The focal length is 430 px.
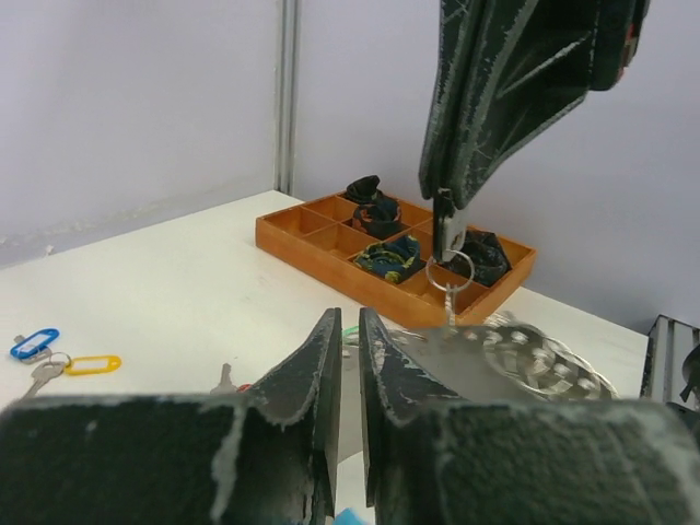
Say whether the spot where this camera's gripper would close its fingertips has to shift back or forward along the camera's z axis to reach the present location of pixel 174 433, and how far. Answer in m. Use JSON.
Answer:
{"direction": "back", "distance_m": 0.117}

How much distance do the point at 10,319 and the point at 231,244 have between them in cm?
29.0

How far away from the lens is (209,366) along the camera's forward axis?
43.4 cm

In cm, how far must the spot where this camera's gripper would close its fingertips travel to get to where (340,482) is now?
8.0

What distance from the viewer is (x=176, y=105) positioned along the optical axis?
2.249ft

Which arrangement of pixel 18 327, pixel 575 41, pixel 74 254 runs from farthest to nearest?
1. pixel 74 254
2. pixel 18 327
3. pixel 575 41

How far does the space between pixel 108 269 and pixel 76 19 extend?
0.320 m

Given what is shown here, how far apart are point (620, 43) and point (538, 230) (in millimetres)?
558

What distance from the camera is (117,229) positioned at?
666 millimetres

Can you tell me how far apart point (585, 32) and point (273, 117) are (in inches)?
30.92

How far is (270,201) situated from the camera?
2.758 ft

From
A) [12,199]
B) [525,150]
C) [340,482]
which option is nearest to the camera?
[340,482]

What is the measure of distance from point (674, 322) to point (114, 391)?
713 mm

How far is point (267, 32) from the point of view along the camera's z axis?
2.552 feet

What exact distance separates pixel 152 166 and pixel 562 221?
2.143 feet

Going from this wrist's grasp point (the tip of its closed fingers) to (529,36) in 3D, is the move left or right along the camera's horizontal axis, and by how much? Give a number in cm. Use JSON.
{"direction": "right", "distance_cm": 6.2}

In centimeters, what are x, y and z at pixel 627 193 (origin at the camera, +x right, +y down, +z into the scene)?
(37.6, -9.6, 58.8)

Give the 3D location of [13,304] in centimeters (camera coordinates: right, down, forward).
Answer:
(-39.3, 4.9, 48.3)

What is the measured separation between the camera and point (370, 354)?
0.100 meters

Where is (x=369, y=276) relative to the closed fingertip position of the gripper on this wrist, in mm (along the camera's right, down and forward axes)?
(18, -1, 384)

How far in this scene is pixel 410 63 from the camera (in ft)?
2.300

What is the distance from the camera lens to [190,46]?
2.198 feet

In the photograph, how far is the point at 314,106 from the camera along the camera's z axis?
83.8cm

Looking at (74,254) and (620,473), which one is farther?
(74,254)

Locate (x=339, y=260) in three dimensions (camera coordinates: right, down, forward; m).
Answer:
(-0.022, -0.001, 0.559)

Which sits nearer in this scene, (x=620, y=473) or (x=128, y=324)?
(x=620, y=473)

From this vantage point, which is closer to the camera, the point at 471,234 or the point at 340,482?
the point at 340,482
